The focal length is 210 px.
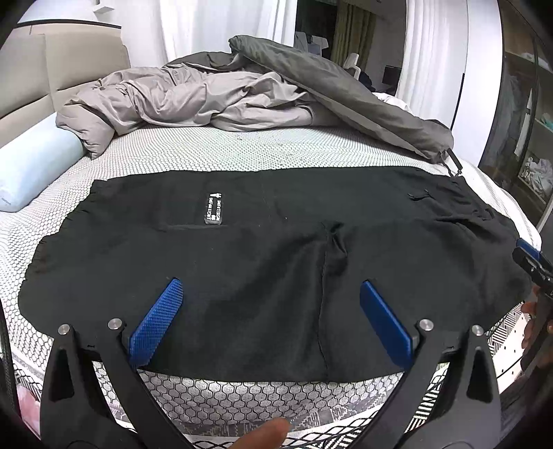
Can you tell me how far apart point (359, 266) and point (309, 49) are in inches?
163.60

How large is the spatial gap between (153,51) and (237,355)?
2148 millimetres

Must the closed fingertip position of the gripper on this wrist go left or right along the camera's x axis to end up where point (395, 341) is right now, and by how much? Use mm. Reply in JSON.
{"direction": "right", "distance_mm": 52}

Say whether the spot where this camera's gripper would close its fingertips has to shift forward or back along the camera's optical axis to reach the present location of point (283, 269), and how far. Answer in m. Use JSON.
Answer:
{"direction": "forward", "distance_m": 0.068}

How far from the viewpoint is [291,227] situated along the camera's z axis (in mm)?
236

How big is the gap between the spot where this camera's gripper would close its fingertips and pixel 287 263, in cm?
7.5

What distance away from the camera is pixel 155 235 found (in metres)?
0.24

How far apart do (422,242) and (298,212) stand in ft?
0.60

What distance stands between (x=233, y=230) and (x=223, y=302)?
0.277 ft

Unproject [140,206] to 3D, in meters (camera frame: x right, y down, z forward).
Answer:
(-0.196, -0.020, 0.284)

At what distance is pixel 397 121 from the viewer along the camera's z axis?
591 millimetres

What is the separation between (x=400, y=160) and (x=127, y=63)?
7.108 ft

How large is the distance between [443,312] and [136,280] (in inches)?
12.94

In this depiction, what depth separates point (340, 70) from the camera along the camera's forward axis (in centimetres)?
69.5

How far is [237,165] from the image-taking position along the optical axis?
0.45 meters

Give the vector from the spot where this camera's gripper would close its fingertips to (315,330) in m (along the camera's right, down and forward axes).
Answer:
(0.037, 0.056, 0.028)

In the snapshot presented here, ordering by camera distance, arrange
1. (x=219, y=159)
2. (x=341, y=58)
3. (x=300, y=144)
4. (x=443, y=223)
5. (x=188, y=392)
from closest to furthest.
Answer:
(x=188, y=392), (x=443, y=223), (x=219, y=159), (x=300, y=144), (x=341, y=58)

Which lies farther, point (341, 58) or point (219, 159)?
point (341, 58)

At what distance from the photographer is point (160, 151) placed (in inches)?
19.41

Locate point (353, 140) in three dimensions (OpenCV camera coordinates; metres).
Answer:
(0.298, -0.285, 0.700)

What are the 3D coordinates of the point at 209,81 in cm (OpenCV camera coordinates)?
(-21.1, -48.1, 61.5)

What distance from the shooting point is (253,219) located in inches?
11.61

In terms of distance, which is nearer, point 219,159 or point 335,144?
point 219,159

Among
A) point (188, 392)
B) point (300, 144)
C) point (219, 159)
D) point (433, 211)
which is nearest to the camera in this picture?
point (188, 392)

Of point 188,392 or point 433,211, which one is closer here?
point 188,392

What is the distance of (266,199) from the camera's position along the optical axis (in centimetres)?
33.2

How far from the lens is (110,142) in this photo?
54.9 centimetres
